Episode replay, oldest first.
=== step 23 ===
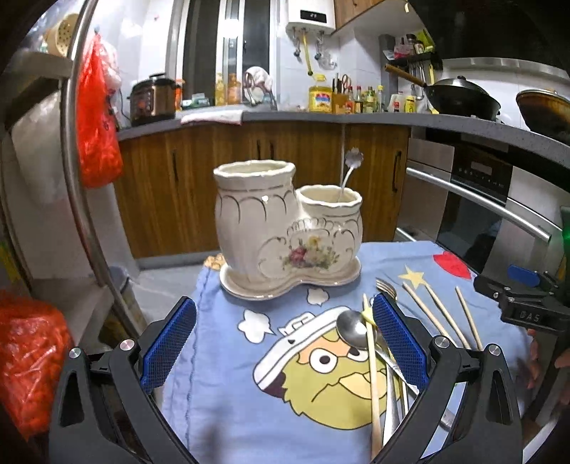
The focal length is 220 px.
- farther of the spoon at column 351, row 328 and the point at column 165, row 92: the point at column 165, row 92
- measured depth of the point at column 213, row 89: 1.310m
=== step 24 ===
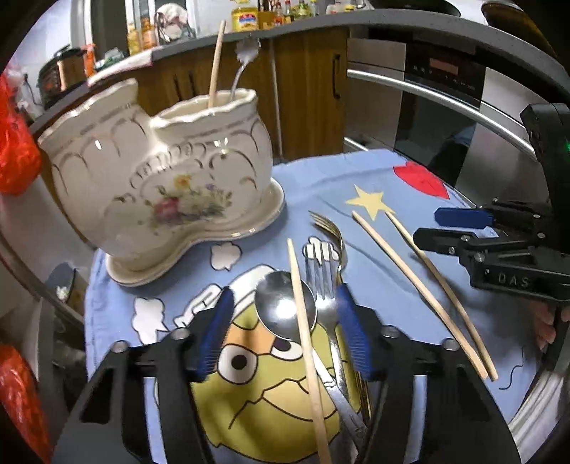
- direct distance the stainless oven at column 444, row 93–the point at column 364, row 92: 0.247m
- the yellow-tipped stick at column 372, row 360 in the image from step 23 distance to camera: 0.172m
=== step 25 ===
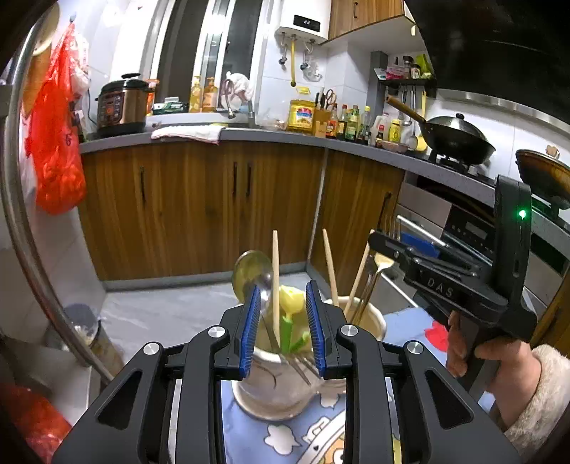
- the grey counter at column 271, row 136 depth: 0.865m
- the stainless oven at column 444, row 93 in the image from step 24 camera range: 0.286m
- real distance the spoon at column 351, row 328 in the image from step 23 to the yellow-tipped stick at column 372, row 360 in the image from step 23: 0.044m
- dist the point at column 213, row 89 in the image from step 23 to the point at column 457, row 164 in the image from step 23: 1.606m
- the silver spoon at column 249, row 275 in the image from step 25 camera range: 0.173m
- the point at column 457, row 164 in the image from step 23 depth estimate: 0.437m
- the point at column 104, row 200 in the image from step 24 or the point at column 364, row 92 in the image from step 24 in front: the point at column 104, row 200 in the image from step 24
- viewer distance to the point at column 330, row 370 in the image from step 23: 0.175m
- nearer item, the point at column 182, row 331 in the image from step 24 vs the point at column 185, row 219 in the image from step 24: the point at column 182, row 331 in the image from step 24
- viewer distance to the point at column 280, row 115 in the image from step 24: 0.965m
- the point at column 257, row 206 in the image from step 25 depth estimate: 1.019m
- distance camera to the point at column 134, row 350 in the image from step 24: 0.062m
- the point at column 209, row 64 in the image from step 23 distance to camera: 1.227m
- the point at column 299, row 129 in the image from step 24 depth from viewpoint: 0.875m
